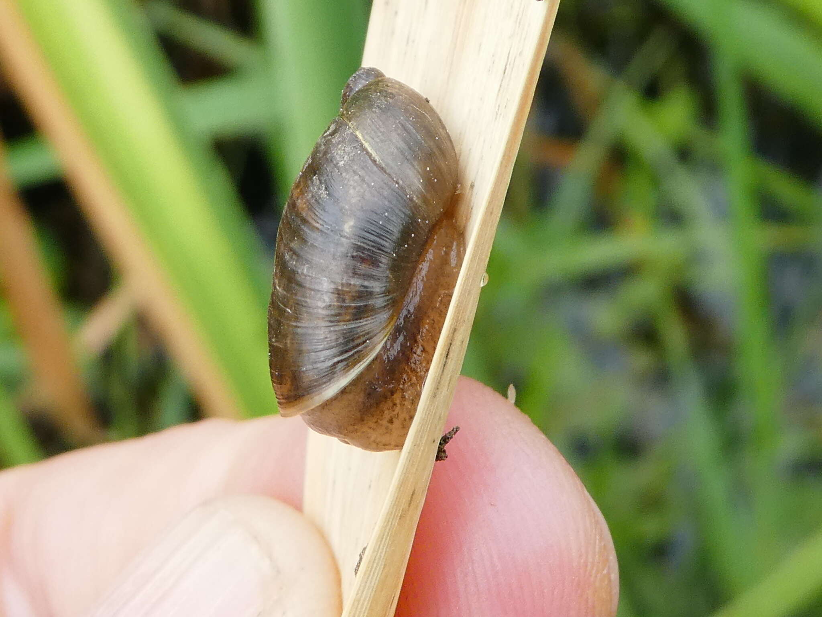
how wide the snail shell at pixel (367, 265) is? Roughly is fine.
about 1 cm
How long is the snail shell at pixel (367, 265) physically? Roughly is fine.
about 2 cm
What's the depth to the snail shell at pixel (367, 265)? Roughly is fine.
about 5 cm
